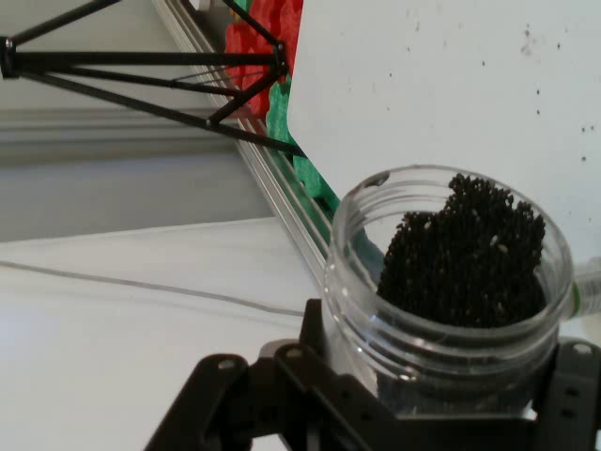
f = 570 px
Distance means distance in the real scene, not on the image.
Operator: I'm wondering how far point (32, 403) is from point (382, 113).
Robot: 0.54 m
Operator: How much extra depth does point (159, 163) have over point (282, 260)?
Robot: 0.17 m
Operator: Checking: how far is point (243, 191) from my camera right now?
Robot: 1.10 m
Operator: For this image, determine the depth of point (382, 113).
Robot: 0.64 m
